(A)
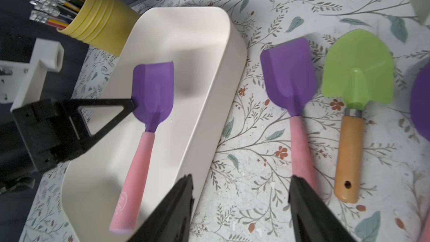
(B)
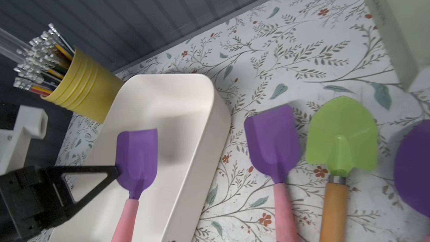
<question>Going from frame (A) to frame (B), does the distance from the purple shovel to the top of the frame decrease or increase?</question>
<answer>Increase</answer>
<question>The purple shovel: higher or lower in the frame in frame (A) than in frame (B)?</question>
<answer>Higher</answer>
